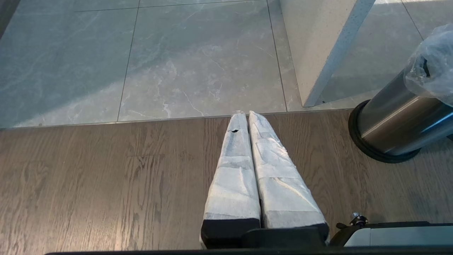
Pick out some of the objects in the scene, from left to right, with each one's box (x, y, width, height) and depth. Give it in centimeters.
1. metal trash can: [349, 24, 104, 139], 53.5 cm
2. clear plastic bag: [404, 24, 49, 82], 48.9 cm

